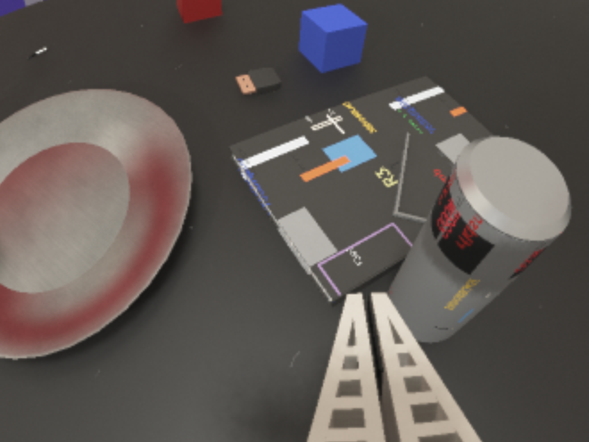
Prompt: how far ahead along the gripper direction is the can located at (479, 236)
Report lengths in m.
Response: 0.027 m

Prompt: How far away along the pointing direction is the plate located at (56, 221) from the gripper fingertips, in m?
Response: 0.131 m

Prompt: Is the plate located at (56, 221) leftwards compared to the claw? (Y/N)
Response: Y

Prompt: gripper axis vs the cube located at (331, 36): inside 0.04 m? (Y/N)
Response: N

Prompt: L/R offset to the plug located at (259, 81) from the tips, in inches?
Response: Left by 2.9 in

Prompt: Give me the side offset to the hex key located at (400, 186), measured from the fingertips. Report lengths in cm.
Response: Right by 4.1 cm

